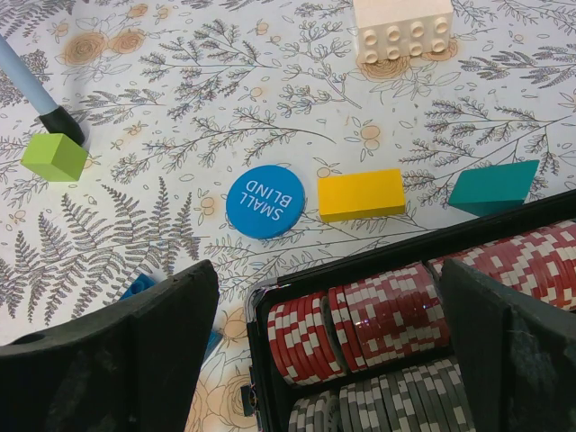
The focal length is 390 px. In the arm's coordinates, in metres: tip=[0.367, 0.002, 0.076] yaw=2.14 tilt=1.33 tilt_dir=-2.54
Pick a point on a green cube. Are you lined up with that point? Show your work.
Green cube: pixel (55, 157)
Where the gripper would land if lowered straight down: (337, 288)
Offset right in the picture ~ -0.192 m
Offset up in the picture ~ 0.104 m
Picture right, in the arm's axes = (cos(yaw), sin(yaw)) = (cos(2.14), sin(2.14)) = (-0.539, 0.842)
Picture up, in the arm's axes = (-sin(yaw), cos(yaw)) = (-0.842, -0.539)
Move = offset right * picture right + offset up * picture up = -0.192 * (-0.539, 0.842) + 0.104 * (-0.842, -0.539) = (0.016, -0.218) m
New position = tip + move = (0.367, 0.002) + (0.016, -0.218) = (0.383, -0.216) m
Distance to move = sqrt(0.016**2 + (-0.218)**2) = 0.219 m
Lined up (within 0.02 m)? 0.219 >= 0.02, so no
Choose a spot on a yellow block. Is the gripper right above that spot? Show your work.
Yellow block: pixel (362, 195)
Where the gripper would land if lowered straight down: (337, 288)
Offset right in the picture ~ 0.011 m
Offset up in the picture ~ 0.064 m
Picture right, in the arm's axes = (cos(yaw), sin(yaw)) = (cos(2.14), sin(2.14)) = (-0.539, 0.842)
Picture up, in the arm's axes = (-sin(yaw), cos(yaw)) = (-0.842, -0.539)
Move = offset right * picture right + offset up * picture up = 0.011 * (-0.539, 0.842) + 0.064 * (-0.842, -0.539) = (-0.060, -0.025) m
New position = tip + move = (0.367, 0.002) + (-0.060, -0.025) = (0.307, -0.023) m
Distance to move = sqrt((-0.060)**2 + (-0.025)**2) = 0.065 m
Lined up (within 0.02 m)? 0.065 >= 0.02, so no
